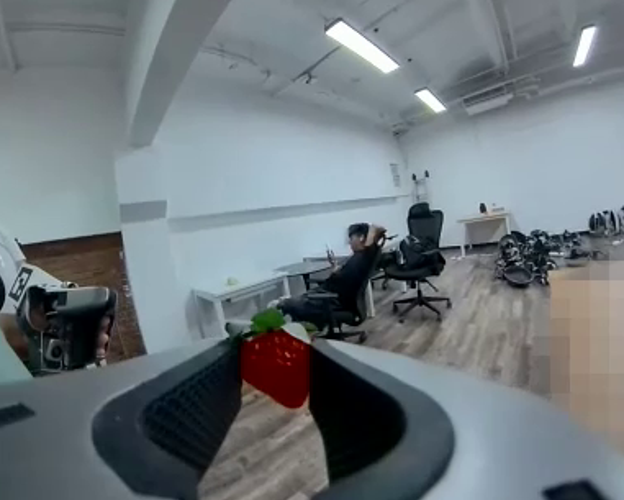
From the camera, how far is point (x=282, y=135)? Write numbers in words.
Three hundred fifteen centimetres.
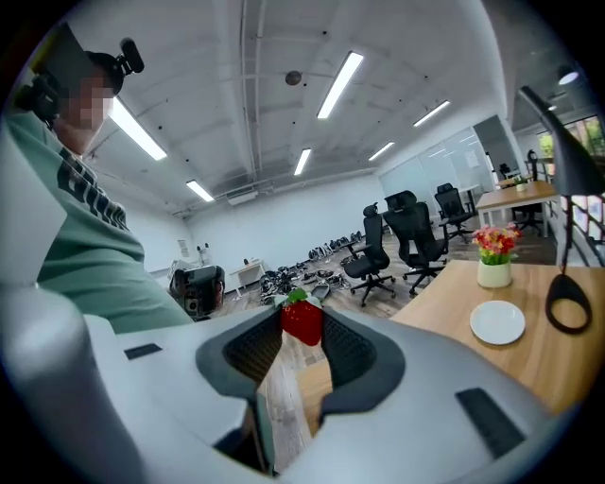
From the camera, how far is point (x=415, y=205)? Write numbers in words.
One hundred fifteen centimetres.
